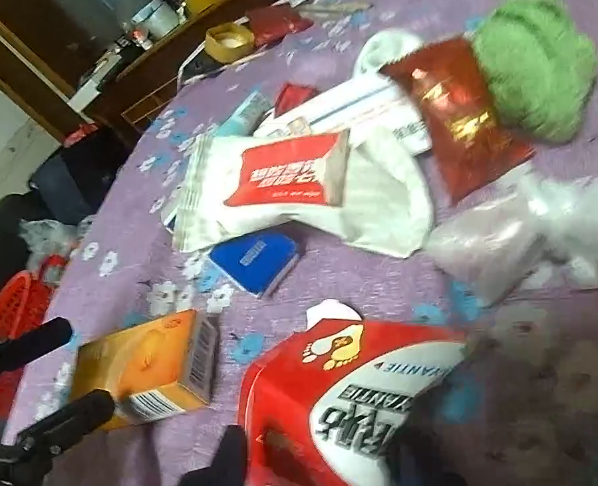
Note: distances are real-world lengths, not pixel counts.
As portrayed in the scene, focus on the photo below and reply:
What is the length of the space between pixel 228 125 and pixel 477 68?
18.5 centimetres

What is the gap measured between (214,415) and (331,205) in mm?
115

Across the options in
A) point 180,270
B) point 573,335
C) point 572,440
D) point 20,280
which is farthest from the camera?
point 20,280

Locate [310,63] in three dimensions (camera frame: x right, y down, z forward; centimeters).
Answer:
(1.0, -18.3, 38.4)

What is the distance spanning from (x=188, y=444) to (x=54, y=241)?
1.196m

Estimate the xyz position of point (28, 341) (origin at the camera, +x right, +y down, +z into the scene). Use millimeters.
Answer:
(-175, 53, 216)

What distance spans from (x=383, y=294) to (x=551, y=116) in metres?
0.116

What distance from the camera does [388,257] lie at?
0.609ft

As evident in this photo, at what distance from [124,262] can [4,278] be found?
1.153 meters

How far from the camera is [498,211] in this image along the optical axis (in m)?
0.129

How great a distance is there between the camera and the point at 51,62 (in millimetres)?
1148

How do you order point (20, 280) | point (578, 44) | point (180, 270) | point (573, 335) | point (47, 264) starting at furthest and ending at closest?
point (47, 264), point (20, 280), point (180, 270), point (578, 44), point (573, 335)

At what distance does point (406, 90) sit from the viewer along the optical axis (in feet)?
0.586

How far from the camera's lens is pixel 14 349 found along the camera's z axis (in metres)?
0.208

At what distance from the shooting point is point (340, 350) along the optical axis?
0.440 feet

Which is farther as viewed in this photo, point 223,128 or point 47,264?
point 47,264

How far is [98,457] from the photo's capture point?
0.210 meters

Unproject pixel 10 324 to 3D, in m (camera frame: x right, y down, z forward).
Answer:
(-0.449, 0.098, 0.511)

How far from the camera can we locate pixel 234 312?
0.737 feet

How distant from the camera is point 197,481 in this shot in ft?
0.267

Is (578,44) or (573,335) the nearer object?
(573,335)

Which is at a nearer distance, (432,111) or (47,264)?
(432,111)

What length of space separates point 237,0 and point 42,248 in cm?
91.6
